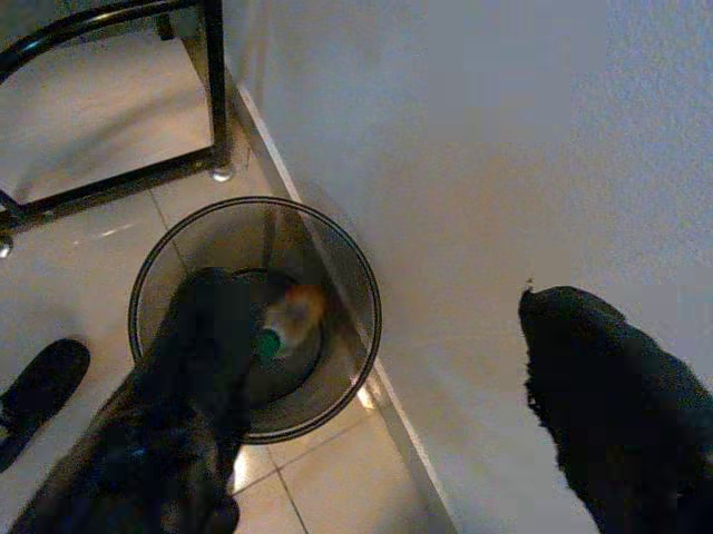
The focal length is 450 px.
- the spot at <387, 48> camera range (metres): 0.346
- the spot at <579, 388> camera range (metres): 0.080
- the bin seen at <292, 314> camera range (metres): 0.678
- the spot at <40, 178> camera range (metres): 0.644
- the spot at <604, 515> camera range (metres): 0.072
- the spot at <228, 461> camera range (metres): 0.071
